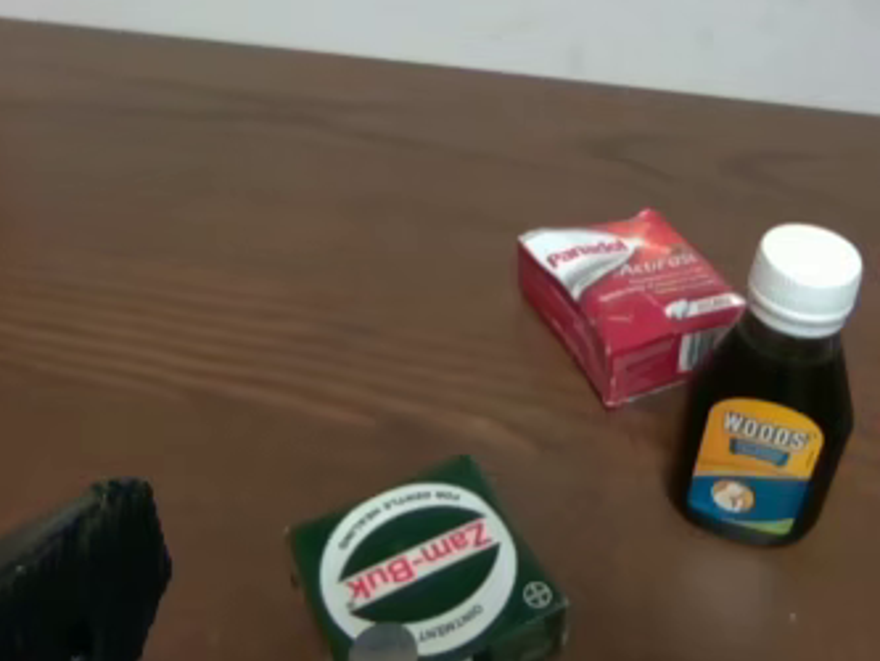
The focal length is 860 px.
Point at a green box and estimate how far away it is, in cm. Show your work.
Location: (434, 598)
Opposite edges: (324, 636), (528, 548)
Size in the image = √((528 - 324)² + (636 - 548)²) = 222 px
Physical size ≈ 6.1 cm
Distance from the camera = focal length · physical size / size in the image = 860 · 6.1 / 222 = 23.6 cm
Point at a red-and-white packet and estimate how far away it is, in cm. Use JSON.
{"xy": [624, 289], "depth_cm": 35.1}
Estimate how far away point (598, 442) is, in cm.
32.6
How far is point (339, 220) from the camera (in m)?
0.445
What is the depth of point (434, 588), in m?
0.241
